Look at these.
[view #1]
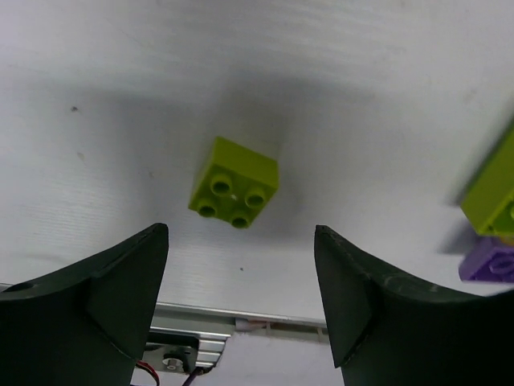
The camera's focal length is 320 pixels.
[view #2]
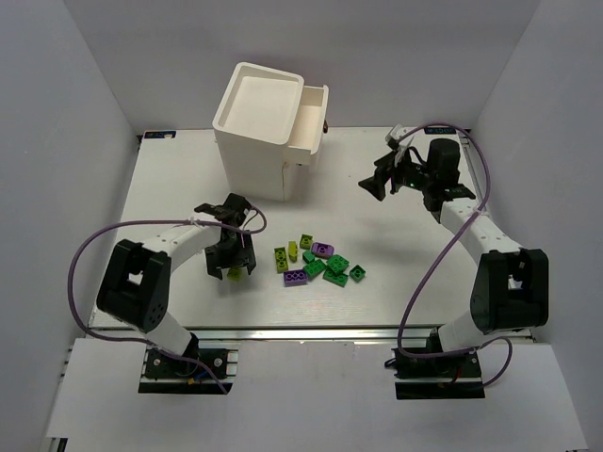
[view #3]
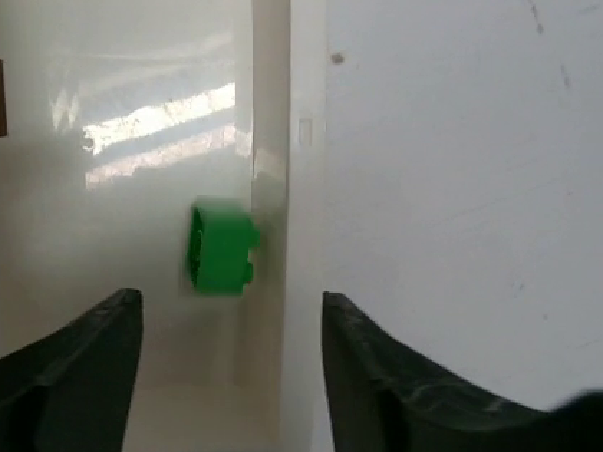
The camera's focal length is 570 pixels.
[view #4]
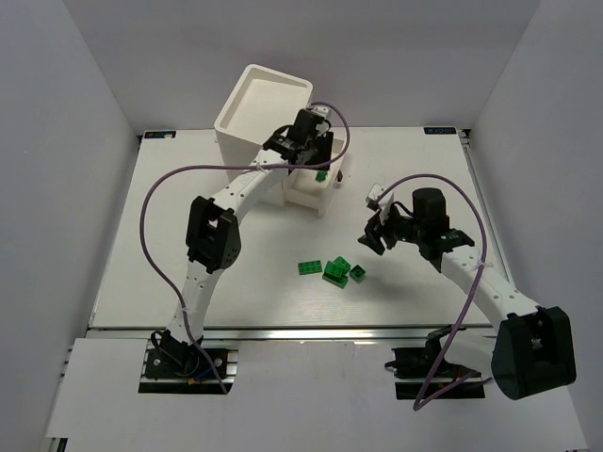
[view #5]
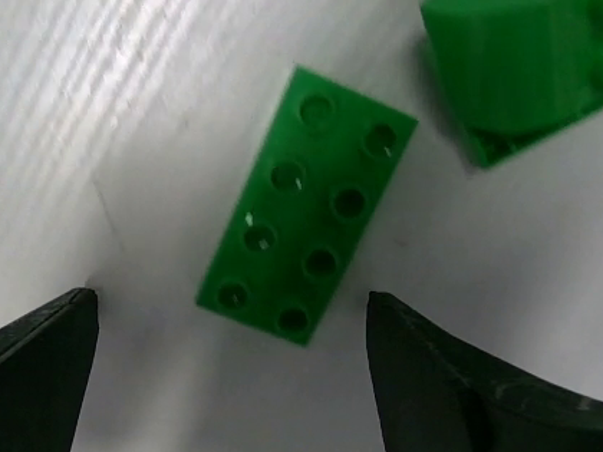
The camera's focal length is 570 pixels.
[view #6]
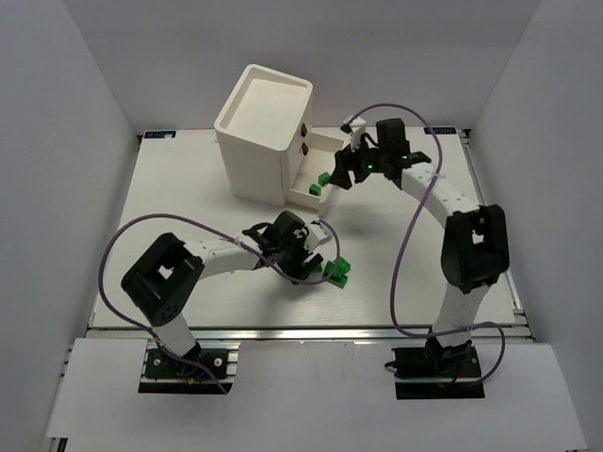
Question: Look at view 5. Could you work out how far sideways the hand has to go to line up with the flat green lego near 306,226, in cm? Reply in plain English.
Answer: The side offset from the fingertips to the flat green lego near 306,226 works out to 1.9 centimetres right.

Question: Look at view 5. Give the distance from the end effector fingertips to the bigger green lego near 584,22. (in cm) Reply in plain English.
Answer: The separation between the fingertips and the bigger green lego near 584,22 measures 9.9 centimetres.

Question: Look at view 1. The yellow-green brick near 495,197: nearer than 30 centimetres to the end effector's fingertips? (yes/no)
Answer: Yes

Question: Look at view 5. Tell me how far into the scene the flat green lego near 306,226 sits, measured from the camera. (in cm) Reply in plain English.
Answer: The distance between the lens and the flat green lego near 306,226 is 13.5 centimetres.

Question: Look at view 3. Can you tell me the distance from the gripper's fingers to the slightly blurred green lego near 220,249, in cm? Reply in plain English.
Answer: Straight-line range from the fingertips to the slightly blurred green lego near 220,249: 9.3 centimetres.

